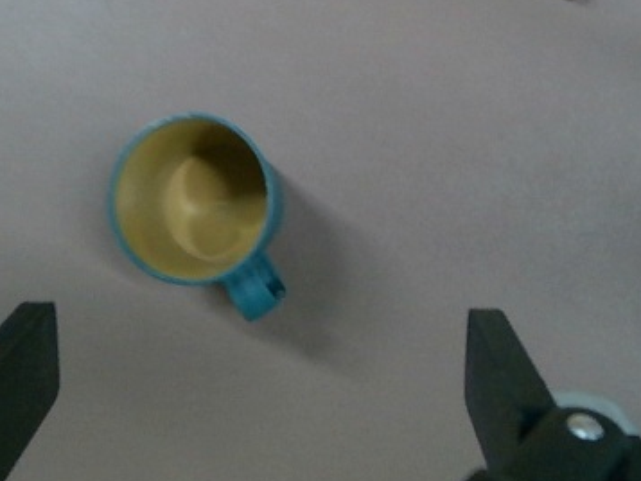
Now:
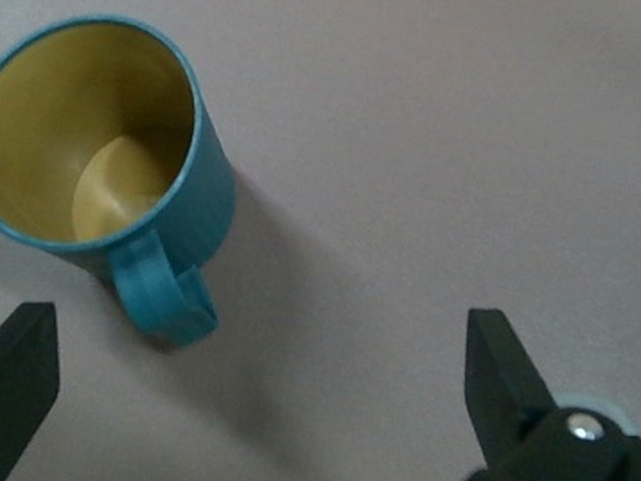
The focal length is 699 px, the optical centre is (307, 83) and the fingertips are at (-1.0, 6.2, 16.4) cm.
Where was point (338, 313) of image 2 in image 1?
[367, 270]
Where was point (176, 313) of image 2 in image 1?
[267, 303]
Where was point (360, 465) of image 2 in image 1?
[394, 369]
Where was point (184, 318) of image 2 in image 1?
[271, 304]
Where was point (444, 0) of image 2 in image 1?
[424, 18]
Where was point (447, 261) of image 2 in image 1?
[444, 225]
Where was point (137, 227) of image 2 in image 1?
[240, 264]
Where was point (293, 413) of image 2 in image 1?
[344, 340]
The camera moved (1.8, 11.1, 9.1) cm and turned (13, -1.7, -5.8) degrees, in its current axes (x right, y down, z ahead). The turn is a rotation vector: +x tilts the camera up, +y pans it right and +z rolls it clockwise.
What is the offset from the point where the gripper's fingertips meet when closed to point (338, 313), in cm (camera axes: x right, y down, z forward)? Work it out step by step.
Same point in image 1: (367, 270)
Lens distortion: small
Corrected for the turn = (367, 270) rotated by (-13, 1.7, 5.8) degrees = (365, 462)
Parallax in y = 462 - 313 = 149 px
Pixels from centre = 462 - 83 = 379 px
Depth = (focal length * move down - pixels from centre * move ahead) / parallax = (699 * 11.1 - 379 * 9.1) / 149 = (7758.9 - 3448.9) / 149 = 4310 / 149 = 28.9 cm
Right of the camera = (x - centre x) * depth / focal length = (338 - 307) * 28.9 / 699 = 1.3 cm
Down from the camera = (y - centre y) * depth / focal length = (313 - 83) * 28.9 / 699 = 9.5 cm
From the fingertips = (right, down, depth) - fingertips = (1.3, 9.5, 28.9) - (-1.0, 6.2, 16.4) = (2.3, 3.3, 12.5) cm
Between the fingers? no
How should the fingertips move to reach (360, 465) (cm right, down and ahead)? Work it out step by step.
Same point in image 1: (394, 369)
Lens distortion: small
Corrected for the turn = (394, 369) rotated by (-13, 1.7, 5.8) degrees = (386, 588)
Parallax in y = 588 - 465 = 123 px
Pixels from centre = 588 - 83 = 505 px
Depth = (focal length * move down - pixels from centre * move ahead) / parallax = (699 * 11.1 - 505 * 9.1) / 123 = (7758.9 - 4595.5) / 123 = 3163.4 / 123 = 25.7 cm
Right of the camera: about 2.0 cm
Down from the camera: about 14.2 cm
From the fingertips = (right, down, depth) - fingertips = (2.0, 14.2, 25.7) - (-1.0, 6.2, 16.4) = (3.0, 8.0, 9.3) cm
Between the fingers? no
